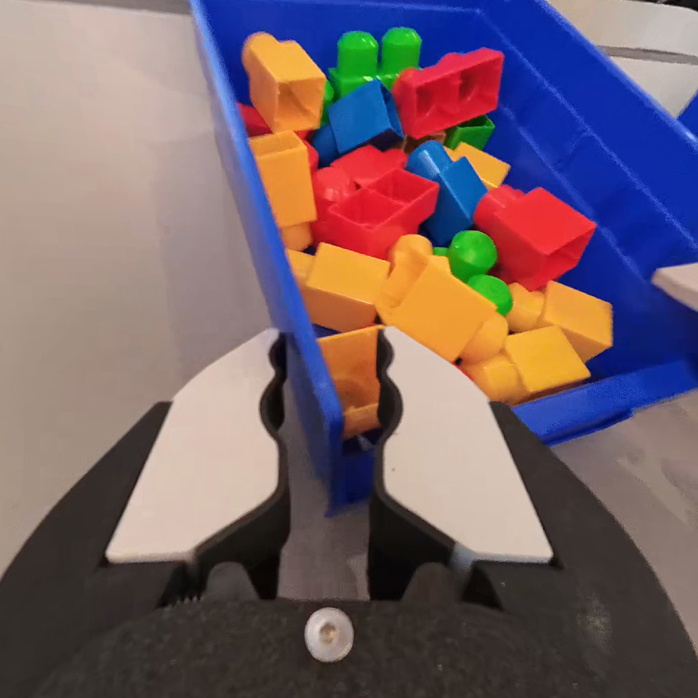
Operator: Relative to the spot at pixel (497,546), how far back does the spot at pixel (25,182) sit? No need to be exact.
Robot: 17 cm.
Operator: depth from camera for the spot at pixel (85,460)
No need to be exact.
Robot: 16 cm.
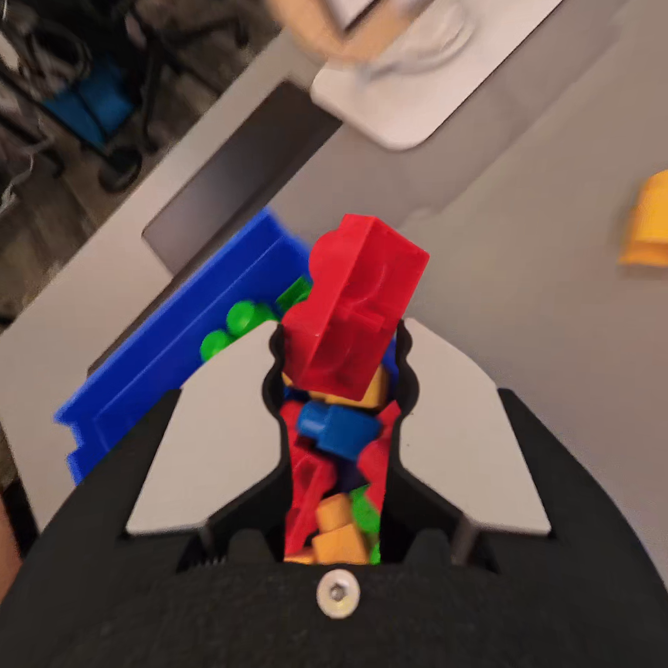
Operator: depth from camera for the spot at pixel (617,566)
No need to be exact.
Robot: 5 cm.
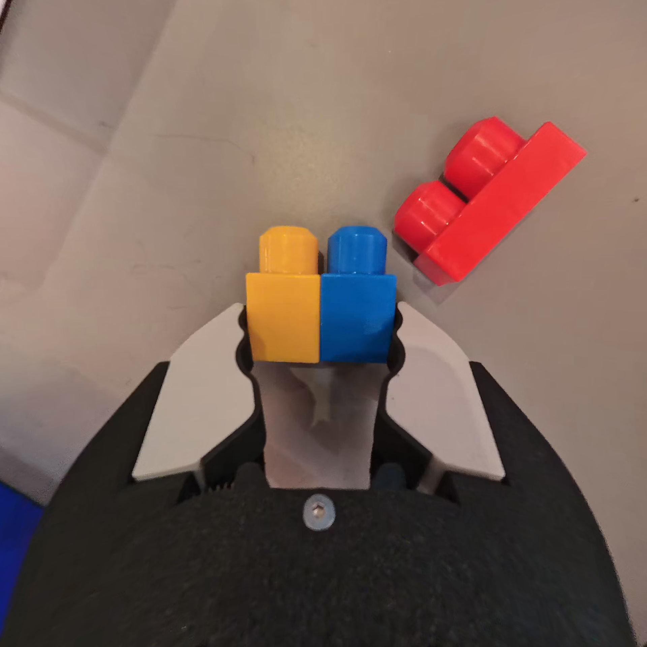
Operator: depth from camera for the spot at pixel (8,494)
No need to be exact.
Robot: 17 cm.
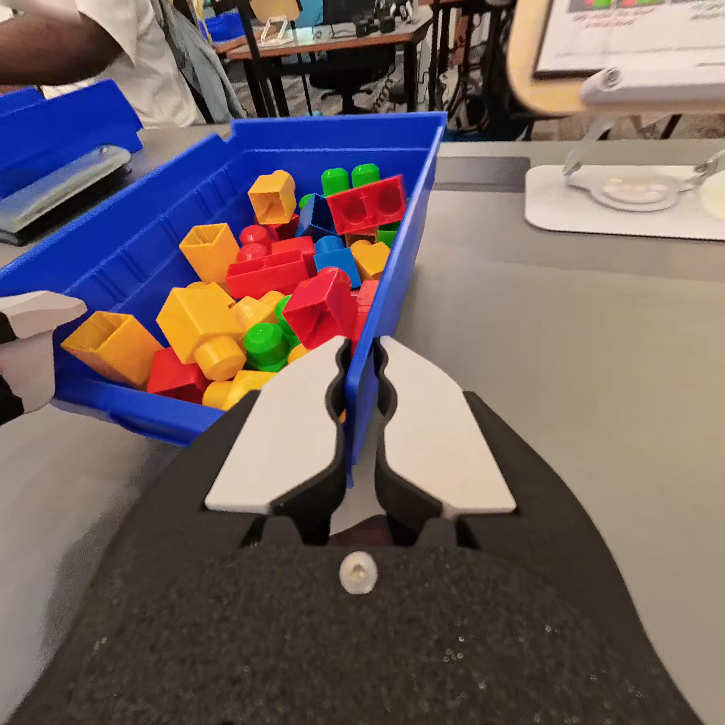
Operator: depth from camera for the spot at pixel (195,295)
No need to be exact.
Robot: 20 cm.
